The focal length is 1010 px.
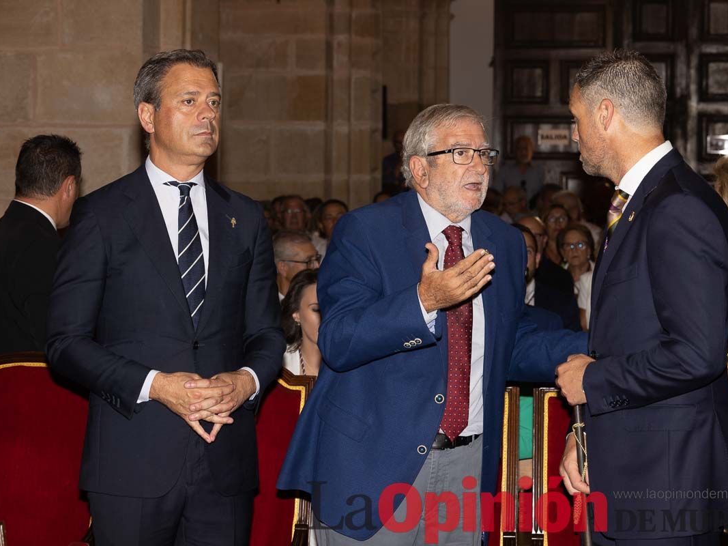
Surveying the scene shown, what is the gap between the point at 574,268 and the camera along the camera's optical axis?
306 inches

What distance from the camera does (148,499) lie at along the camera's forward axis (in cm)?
287

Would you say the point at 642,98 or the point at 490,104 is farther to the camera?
the point at 490,104

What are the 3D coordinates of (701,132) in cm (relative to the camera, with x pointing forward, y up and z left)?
(1335, 187, -449)

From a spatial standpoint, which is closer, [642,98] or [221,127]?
[642,98]

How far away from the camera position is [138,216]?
2.96m

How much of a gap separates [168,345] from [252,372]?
27 cm

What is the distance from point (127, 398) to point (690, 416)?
60.7 inches

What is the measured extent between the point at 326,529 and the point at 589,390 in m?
0.92

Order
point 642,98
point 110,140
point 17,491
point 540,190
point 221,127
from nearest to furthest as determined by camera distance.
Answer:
1. point 642,98
2. point 17,491
3. point 110,140
4. point 221,127
5. point 540,190

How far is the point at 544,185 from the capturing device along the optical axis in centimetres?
1151

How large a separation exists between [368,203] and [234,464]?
24.7 feet

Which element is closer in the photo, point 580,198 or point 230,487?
point 230,487

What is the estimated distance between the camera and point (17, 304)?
4426 millimetres

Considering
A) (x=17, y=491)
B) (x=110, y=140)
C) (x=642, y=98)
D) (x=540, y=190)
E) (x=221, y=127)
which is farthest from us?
(x=540, y=190)

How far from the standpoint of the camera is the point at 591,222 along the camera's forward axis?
10.2m

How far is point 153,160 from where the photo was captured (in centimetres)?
310

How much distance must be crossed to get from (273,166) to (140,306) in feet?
23.7

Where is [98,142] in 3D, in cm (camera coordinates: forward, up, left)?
(579, 74, 152)

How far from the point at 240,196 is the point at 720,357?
5.01ft

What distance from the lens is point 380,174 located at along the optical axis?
11.0 meters

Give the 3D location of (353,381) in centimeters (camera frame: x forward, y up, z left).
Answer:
(300, -32, 3)

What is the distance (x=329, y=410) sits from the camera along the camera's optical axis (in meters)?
3.03
